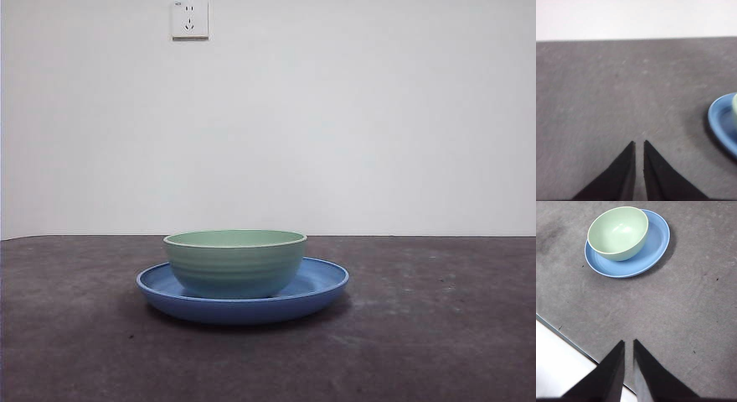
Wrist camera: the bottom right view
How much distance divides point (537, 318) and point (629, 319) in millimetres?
215

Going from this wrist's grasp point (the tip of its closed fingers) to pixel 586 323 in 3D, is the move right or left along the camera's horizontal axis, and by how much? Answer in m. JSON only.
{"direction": "left", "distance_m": 0.097}

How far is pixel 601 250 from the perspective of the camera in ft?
1.410

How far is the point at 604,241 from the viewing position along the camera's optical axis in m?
0.445

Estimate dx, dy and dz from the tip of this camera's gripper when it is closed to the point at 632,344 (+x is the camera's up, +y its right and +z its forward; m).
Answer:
(-0.050, -0.003, 0.222)

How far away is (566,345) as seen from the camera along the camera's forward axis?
37.1cm

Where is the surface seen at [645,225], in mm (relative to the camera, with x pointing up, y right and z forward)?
(161, 19, 402)

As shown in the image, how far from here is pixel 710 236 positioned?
41.9cm

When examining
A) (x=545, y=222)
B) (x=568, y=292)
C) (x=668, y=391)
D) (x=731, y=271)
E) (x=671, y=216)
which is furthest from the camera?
(x=545, y=222)

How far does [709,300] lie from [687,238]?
15.9 cm

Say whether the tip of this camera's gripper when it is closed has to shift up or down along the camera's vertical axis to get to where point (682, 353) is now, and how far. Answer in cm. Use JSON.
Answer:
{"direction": "down", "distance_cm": 5.8}

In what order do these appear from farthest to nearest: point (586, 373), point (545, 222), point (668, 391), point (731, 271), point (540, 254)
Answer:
point (545, 222) → point (540, 254) → point (731, 271) → point (586, 373) → point (668, 391)

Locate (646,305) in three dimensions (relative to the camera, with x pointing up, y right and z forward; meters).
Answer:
(-0.009, 0.020, 0.373)

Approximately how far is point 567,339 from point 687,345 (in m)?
0.231

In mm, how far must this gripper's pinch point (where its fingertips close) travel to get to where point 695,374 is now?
224

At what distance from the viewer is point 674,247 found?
0.424 m

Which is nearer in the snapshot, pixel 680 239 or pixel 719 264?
pixel 719 264

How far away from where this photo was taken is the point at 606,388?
7.0 cm

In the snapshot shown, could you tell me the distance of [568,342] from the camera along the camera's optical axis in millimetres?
374

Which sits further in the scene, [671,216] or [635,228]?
[671,216]

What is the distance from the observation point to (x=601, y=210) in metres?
0.538

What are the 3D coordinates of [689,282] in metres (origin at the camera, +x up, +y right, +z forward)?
(0.038, 0.105, 0.377)

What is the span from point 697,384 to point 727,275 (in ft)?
0.684

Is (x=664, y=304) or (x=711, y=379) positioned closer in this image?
(x=711, y=379)

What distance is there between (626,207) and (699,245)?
0.601 feet

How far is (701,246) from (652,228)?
0.121 metres

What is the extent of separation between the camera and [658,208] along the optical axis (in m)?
0.493
